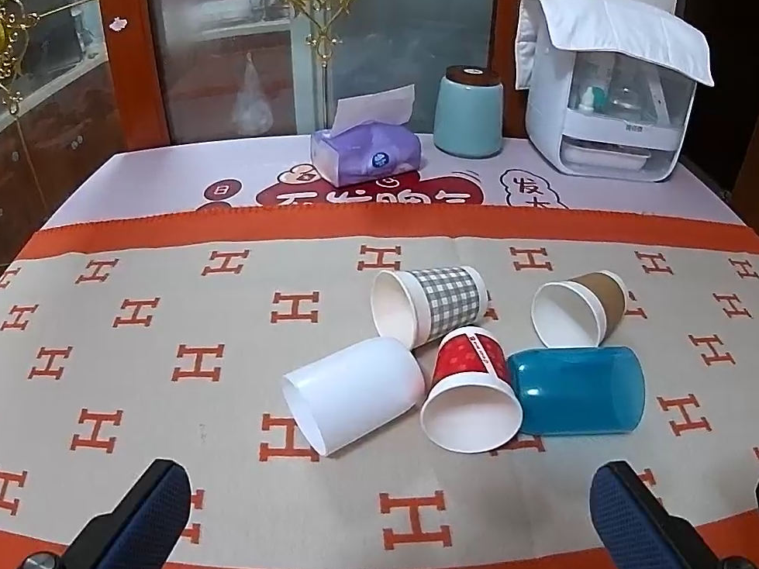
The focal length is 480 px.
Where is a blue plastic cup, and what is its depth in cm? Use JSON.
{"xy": [570, 391], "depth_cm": 33.0}
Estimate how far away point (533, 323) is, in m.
0.446
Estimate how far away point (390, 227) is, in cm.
56.0
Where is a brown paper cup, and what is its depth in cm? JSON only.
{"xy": [574, 313], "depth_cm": 40.0}
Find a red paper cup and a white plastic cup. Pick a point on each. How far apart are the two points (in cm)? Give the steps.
Red paper cup: pixel (470, 412), depth ≈ 33.4 cm
White plastic cup: pixel (341, 398), depth ≈ 32.0 cm
Gap in the image plane ≈ 9.2 cm
Depth gap = 33.4 − 32.0 = 1.4 cm
Straight-line distance = √(gap in the image plane² + depth gap²) = √(9.2² + 1.4²) = 9.3 cm
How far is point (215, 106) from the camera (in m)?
0.767
